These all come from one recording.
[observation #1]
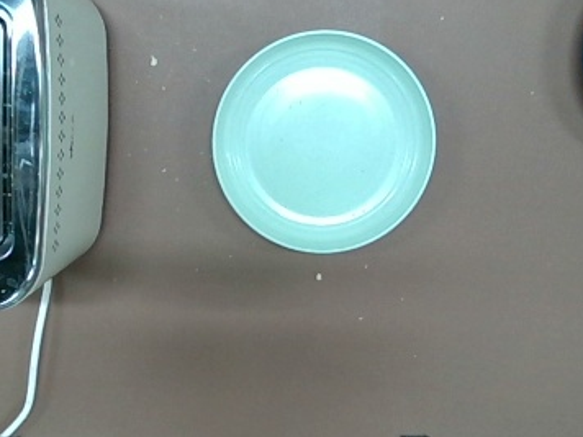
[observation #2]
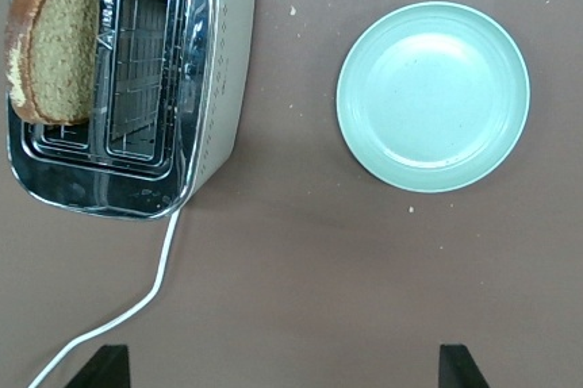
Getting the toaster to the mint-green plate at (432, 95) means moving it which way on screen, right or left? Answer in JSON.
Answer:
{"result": "right"}
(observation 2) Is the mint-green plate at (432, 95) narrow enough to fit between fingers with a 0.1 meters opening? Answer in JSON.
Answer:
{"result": false}
